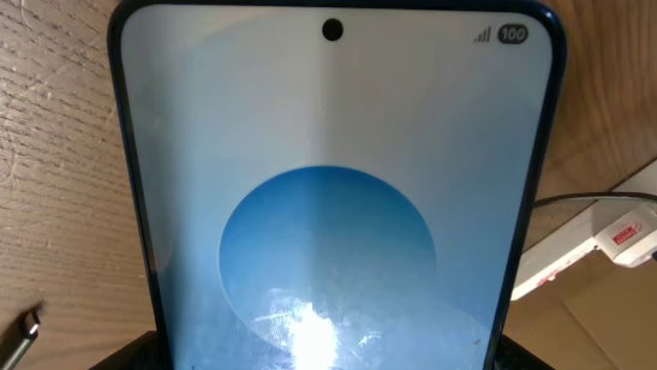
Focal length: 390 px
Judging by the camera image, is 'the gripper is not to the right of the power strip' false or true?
true
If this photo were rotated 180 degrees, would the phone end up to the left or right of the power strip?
right
